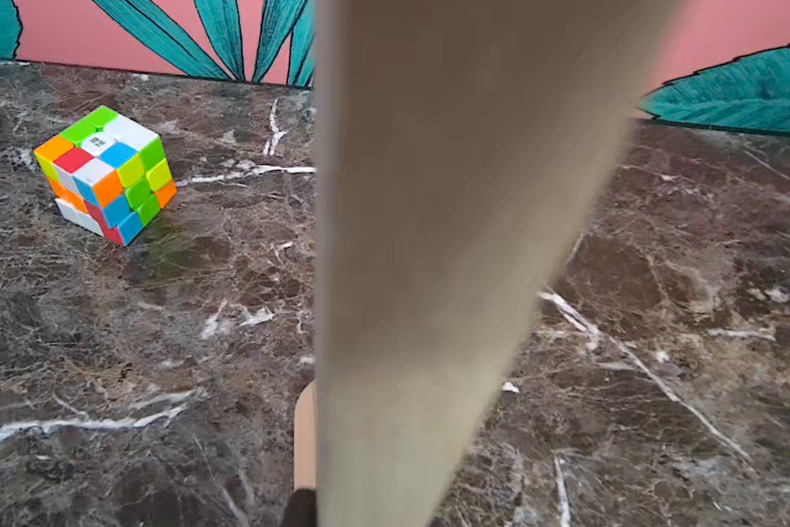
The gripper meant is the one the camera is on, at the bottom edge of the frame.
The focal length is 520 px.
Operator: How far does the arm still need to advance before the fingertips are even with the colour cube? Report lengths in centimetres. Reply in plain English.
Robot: Counting only the direction the gripper points, the colour cube is ahead of the jaw tips by 24.2 cm.
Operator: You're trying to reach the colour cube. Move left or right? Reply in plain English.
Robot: To reach the colour cube, the hand has to go left.
